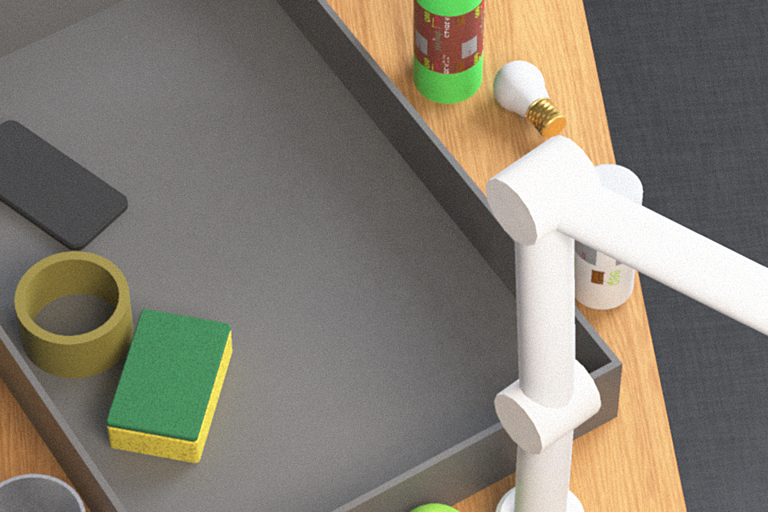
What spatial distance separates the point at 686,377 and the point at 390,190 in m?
1.027

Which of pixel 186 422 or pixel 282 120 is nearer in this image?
pixel 186 422

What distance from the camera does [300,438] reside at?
2.511 meters

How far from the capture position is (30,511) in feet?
7.978

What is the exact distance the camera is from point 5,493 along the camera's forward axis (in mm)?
2399

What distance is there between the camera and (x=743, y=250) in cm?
371.5

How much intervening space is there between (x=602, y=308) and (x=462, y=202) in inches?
5.70

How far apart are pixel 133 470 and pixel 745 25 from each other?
1634mm

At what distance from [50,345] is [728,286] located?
652mm

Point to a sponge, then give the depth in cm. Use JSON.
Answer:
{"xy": [170, 386], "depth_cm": 249.6}

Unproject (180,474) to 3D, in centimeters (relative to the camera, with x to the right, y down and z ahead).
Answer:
(-16.1, 17.2, 249.1)

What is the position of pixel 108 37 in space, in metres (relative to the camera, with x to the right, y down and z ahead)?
(-0.241, -0.192, 2.761)

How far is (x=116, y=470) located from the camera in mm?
2494

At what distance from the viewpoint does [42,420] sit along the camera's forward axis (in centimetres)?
248.0

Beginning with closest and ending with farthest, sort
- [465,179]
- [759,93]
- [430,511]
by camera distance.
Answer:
1. [430,511]
2. [465,179]
3. [759,93]

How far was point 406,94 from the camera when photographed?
272.5 centimetres

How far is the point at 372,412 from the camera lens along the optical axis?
252.5cm
